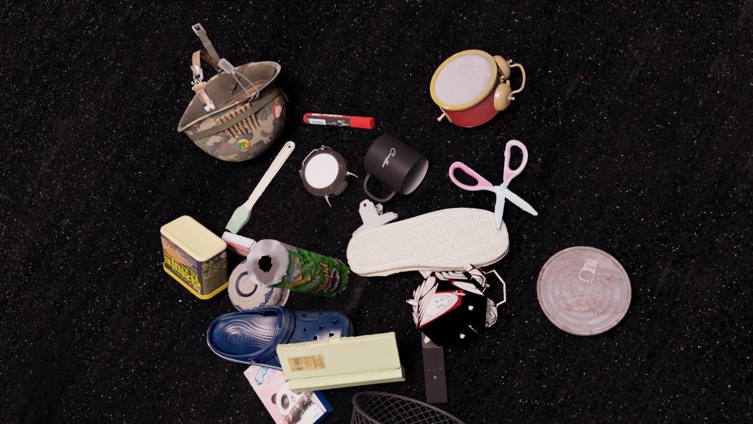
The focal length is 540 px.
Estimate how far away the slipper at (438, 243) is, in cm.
90.7
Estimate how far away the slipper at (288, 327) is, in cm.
90.9
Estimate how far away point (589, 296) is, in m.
0.792
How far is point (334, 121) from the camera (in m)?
1.032
